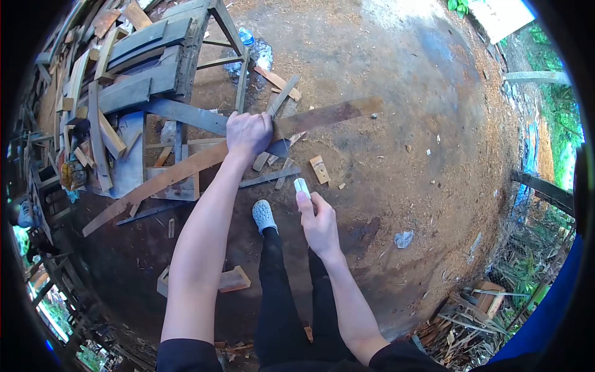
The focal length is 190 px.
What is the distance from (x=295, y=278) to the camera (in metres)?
1.277

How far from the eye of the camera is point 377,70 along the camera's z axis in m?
0.970

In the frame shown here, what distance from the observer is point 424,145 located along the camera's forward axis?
1.157 m

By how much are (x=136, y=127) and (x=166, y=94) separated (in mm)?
137

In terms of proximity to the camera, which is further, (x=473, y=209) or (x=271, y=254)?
(x=473, y=209)

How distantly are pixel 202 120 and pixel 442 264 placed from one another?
2423 millimetres

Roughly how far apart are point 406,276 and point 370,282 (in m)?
0.460

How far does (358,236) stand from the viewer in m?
1.291

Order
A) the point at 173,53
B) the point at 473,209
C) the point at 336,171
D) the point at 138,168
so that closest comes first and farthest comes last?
the point at 173,53, the point at 138,168, the point at 336,171, the point at 473,209

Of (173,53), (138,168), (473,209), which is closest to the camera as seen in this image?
(173,53)

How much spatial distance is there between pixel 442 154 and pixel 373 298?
4.698 feet

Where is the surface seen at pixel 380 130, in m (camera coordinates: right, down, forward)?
(0.524, -0.386, 1.098)

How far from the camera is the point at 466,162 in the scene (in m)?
1.245

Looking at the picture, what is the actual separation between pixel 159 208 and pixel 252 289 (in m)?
0.976

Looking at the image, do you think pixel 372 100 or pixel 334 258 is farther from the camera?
pixel 372 100

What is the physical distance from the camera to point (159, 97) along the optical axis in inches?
14.66

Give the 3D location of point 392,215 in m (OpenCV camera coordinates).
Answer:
(0.703, 0.188, 1.288)

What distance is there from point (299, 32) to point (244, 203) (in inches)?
44.87

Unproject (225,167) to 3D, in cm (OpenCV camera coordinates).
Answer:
(-13.7, -4.3, 34.0)

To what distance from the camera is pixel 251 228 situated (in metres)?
1.215

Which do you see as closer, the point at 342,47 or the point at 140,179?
the point at 140,179

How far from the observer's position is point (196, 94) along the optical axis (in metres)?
0.938

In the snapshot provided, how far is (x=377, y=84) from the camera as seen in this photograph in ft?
3.297
